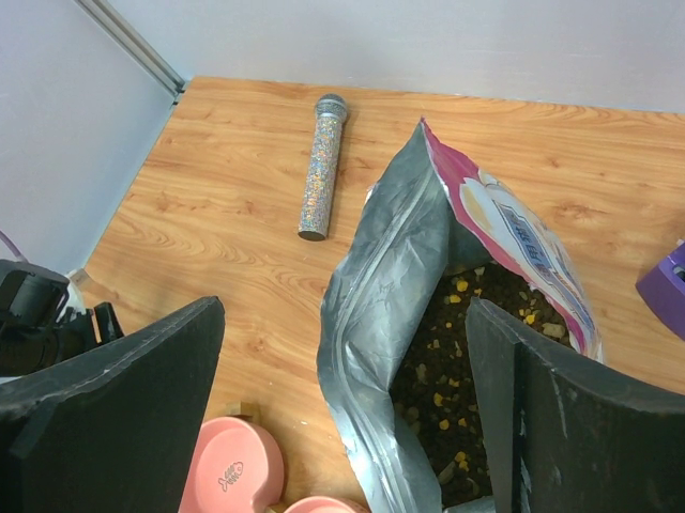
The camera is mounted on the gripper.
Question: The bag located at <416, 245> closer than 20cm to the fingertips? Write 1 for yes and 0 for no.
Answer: 1

